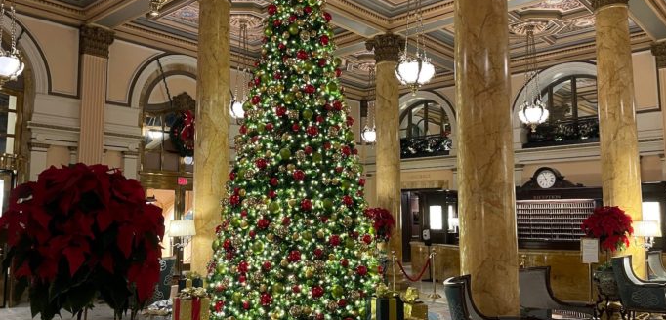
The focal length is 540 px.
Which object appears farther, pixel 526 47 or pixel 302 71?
pixel 526 47

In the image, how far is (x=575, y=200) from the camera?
12677 mm

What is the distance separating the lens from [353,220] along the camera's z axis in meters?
4.62

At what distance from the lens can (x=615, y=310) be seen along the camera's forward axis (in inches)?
328

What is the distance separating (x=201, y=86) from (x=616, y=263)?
6434 millimetres

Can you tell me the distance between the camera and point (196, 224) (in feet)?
25.9

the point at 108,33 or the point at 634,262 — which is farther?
the point at 108,33

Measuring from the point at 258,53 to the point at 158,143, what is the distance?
3691 mm

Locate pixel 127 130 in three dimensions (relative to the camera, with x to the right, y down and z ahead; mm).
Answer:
(-4553, -659, 11918)

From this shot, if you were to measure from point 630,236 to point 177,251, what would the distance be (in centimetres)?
925

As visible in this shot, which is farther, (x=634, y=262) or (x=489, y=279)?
(x=634, y=262)

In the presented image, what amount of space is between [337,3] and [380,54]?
1703 millimetres

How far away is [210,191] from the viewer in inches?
314

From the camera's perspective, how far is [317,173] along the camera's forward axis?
4554 millimetres

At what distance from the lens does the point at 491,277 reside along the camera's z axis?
15.0ft

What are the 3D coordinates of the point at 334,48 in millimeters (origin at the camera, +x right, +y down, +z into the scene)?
(13, -1018, 4912)

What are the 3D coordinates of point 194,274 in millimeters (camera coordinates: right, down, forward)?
(-1428, 1186, 5571)

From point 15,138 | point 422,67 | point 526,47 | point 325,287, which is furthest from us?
point 526,47

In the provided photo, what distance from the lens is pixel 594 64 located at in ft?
46.0

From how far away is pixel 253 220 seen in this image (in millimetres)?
4555

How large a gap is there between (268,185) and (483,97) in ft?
6.72

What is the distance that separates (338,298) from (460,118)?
196cm

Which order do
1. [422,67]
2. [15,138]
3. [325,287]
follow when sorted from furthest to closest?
[15,138] → [422,67] → [325,287]
